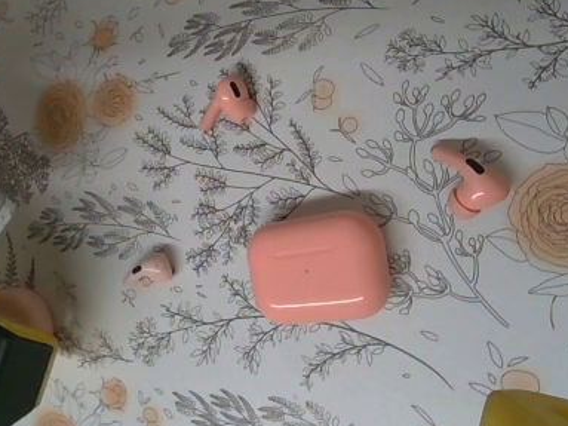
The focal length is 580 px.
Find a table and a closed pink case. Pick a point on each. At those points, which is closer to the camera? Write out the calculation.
Table: at (552, 23), depth ≈ 21.1 cm
Closed pink case: at (318, 267), depth ≈ 23.6 cm
Compare the depths: 21.1 < 23.6
Closer: table
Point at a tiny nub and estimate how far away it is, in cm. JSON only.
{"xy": [153, 269], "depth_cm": 29.3}
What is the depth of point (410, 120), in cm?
23.7
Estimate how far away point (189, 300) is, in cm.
29.4
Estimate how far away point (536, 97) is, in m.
0.214
